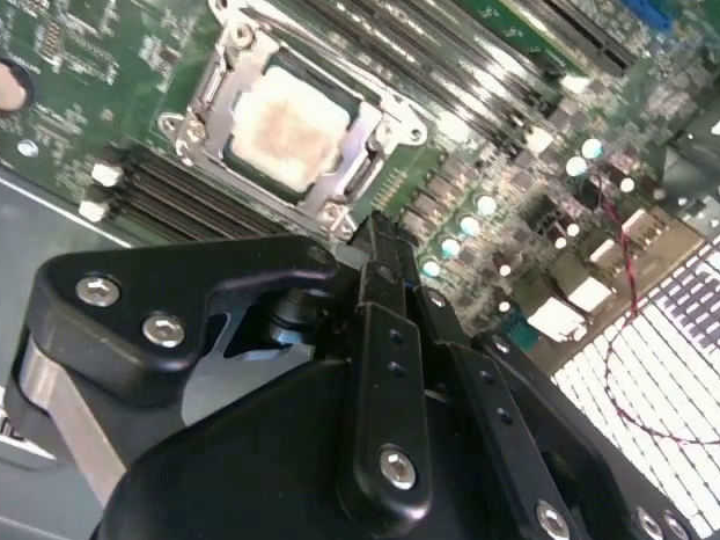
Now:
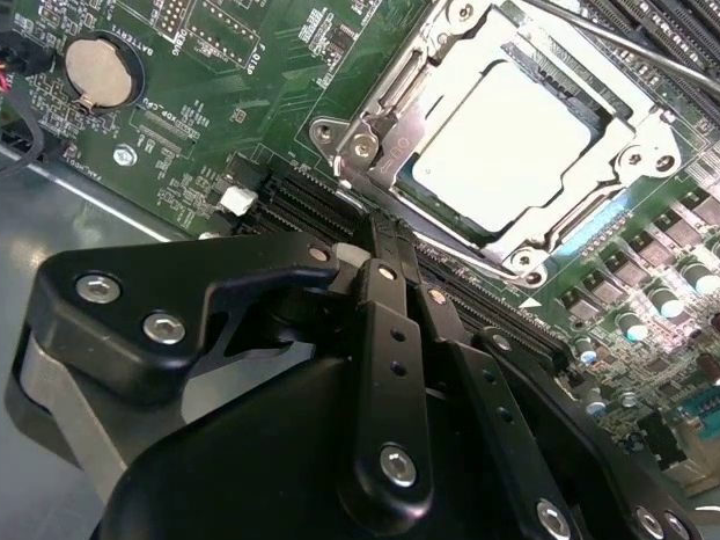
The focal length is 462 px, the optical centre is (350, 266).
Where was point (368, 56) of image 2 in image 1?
[189, 68]
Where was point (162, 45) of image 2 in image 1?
[46, 66]
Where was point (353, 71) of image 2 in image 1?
[181, 79]
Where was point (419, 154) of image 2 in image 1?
[234, 135]
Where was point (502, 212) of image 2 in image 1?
[303, 176]
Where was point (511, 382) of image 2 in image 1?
on the gripper
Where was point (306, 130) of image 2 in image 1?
[156, 123]
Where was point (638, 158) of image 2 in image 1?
[390, 130]
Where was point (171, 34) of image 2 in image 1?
[51, 58]
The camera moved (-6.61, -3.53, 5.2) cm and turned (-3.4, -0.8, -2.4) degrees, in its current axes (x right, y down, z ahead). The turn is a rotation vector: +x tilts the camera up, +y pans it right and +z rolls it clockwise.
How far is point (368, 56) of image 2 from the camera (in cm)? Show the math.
Match in image 1: (189, 68)
Lens distortion: small
With the camera's turn undone = (189, 68) rotated by (3.4, 0.8, 2.4) degrees = (201, 29)
Disparity in x = 201 − 368 = -167 px
Pixels from centre = 201 − 350 = -149 px
Depth = (focal length × move right − pixels from centre × move ahead) / disparity = (462 × (-6.61) − (-149) × 5.2) / (-167) = (-3053.82 − (-774.8)) / (-167) = -2279.02 / (-167) = 13.6 cm
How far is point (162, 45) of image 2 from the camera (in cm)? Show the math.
Match in image 1: (46, 66)
Lens distortion: small
With the camera's turn undone = (46, 66) rotated by (3.4, 0.8, 2.4) degrees = (56, 22)
Disparity in x = 56 − 162 = -106 px
Pixels from centre = 56 − 350 = -294 px
Depth = (focal length × move right − pixels from centre × move ahead) / disparity = (462 × (-6.61) − (-294) × 5.2) / (-106) = (-3053.82 − (-1528.8)) / (-106) = -1525.02 / (-106) = 14.4 cm
